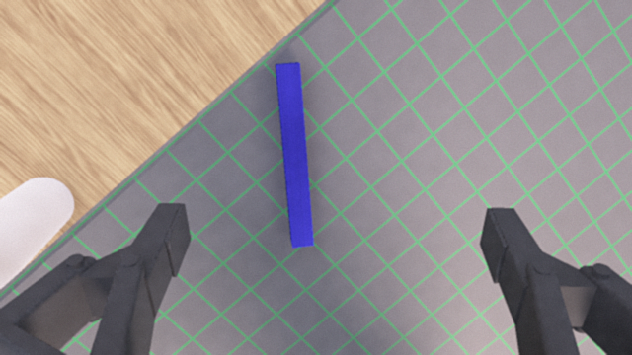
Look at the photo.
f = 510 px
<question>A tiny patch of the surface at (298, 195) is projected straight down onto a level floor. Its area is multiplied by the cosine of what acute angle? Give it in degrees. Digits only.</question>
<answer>0</answer>
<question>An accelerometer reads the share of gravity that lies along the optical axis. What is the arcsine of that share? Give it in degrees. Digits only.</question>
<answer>73</answer>
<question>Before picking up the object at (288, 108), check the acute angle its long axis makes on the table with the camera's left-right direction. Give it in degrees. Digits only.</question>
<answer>86</answer>
